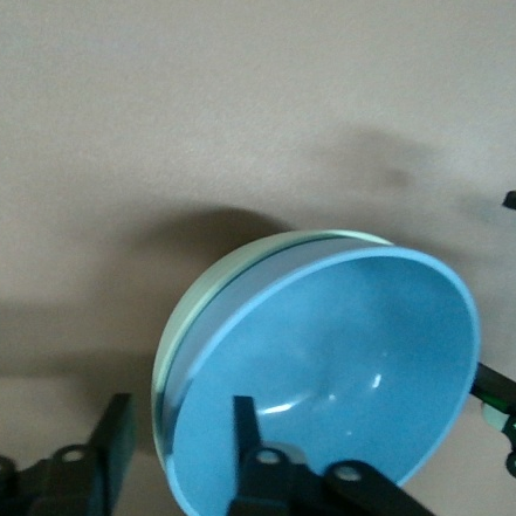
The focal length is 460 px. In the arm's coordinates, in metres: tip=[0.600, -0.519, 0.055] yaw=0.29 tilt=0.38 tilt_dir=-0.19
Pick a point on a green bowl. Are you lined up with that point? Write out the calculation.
Green bowl: at (173, 328)
Spot straight below the gripper: (149, 369)
Offset right in the picture ≈ 0.002 m
Offset up in the picture ≈ 0.038 m
Picture right, in the arm's axes = (cos(yaw), sin(yaw)) = (cos(0.29), sin(0.29)) = (0.958, 0.286)
Picture up, in the arm's axes = (-sin(yaw), cos(yaw)) = (-0.286, 0.958)
Move = offset right × picture right + offset up × picture up = 0.002 × (0.958, 0.286) + 0.038 × (-0.286, 0.958) = (-0.009, 0.037) m
Goal = tip + move = (0.600, -0.519) + (-0.009, 0.037) = (0.591, -0.482) m
Length of the move = √((-0.009)² + 0.037²) = 0.038 m
Lined up (within 0.02 m)? 0.038 ≥ 0.02, so no
